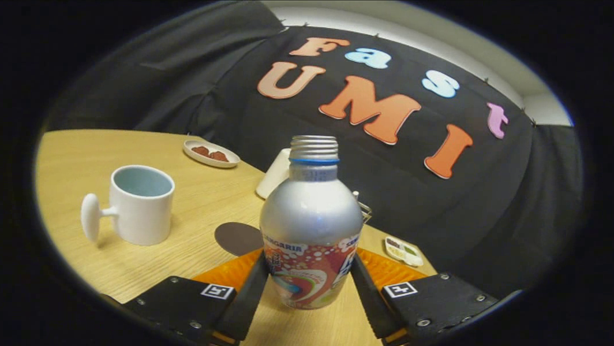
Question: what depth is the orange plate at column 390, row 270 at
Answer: Estimated at 9.7 cm.

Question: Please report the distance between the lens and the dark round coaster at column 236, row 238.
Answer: 26.0 cm from the camera.

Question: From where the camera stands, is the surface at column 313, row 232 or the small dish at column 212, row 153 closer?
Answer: The surface at column 313, row 232 is closest.

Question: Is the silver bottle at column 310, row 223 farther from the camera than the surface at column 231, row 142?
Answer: No.

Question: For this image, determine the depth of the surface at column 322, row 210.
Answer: It's about 9.6 cm away.

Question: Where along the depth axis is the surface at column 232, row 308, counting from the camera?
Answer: Somewhere near 5.8 cm.

